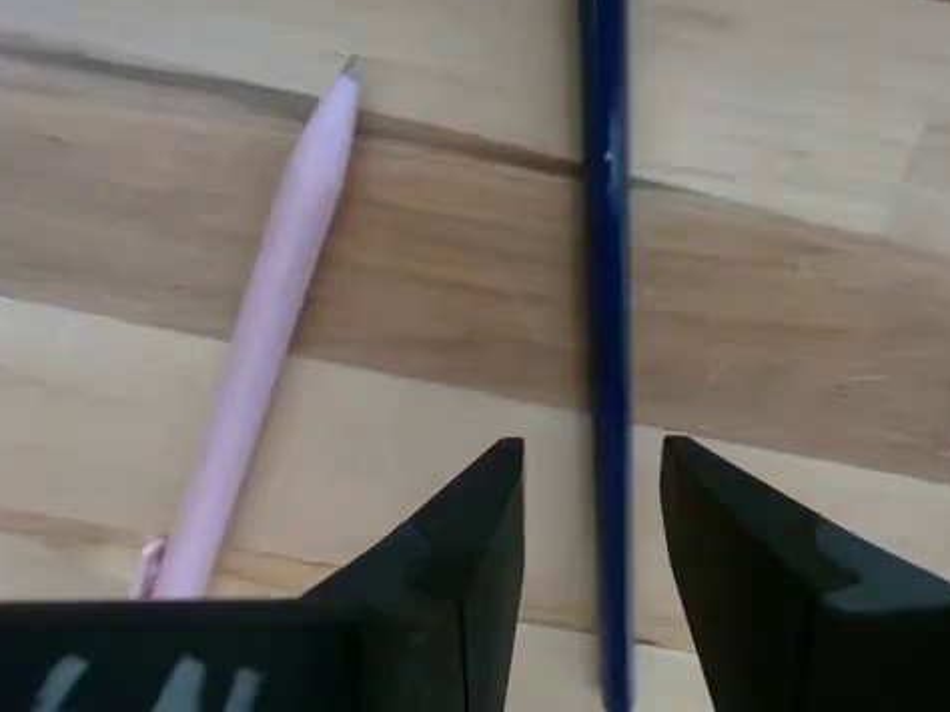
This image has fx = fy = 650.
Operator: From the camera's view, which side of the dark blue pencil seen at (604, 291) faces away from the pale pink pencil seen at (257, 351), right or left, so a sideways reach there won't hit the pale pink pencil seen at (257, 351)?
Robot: right
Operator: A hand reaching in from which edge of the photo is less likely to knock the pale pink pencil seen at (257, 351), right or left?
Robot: right
